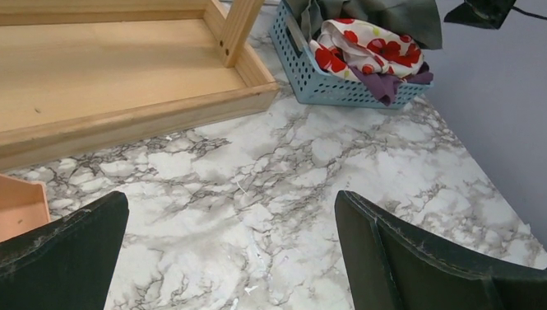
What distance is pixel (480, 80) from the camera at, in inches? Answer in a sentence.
Seen from the camera, pixel (480, 80) lies at a depth of 31.9 inches.
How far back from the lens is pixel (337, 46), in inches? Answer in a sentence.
From where the picture was taken, pixel (337, 46) is about 24.0 inches away.
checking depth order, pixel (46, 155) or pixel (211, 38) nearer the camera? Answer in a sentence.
Of the two, pixel (46, 155) and pixel (211, 38), the one nearest the camera is pixel (46, 155).
